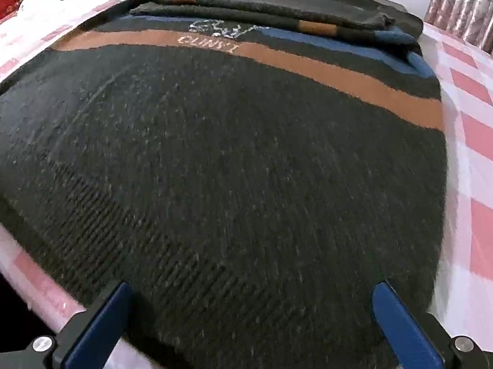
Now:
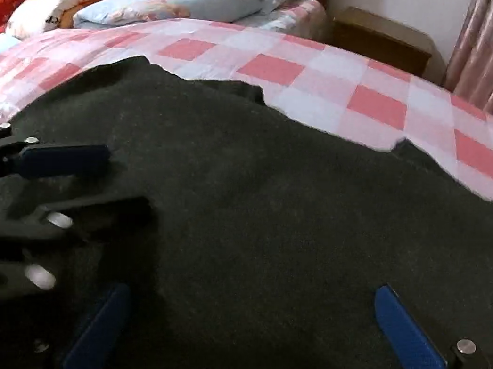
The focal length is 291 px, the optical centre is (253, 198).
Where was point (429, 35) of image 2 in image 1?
[403, 4]
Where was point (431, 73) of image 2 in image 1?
hidden
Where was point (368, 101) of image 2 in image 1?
hidden
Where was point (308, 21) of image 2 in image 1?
out of view
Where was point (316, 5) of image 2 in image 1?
out of view
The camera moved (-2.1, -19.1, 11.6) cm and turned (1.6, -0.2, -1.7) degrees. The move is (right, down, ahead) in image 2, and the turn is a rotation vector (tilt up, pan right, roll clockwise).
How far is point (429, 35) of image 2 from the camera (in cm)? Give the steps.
In image 1: (403, 4)
Lens distortion: too large to triangulate
Depth by eye: about 115.4 cm
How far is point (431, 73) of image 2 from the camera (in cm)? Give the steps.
In image 1: hidden, so can't triangulate
Depth by eye: about 130.4 cm
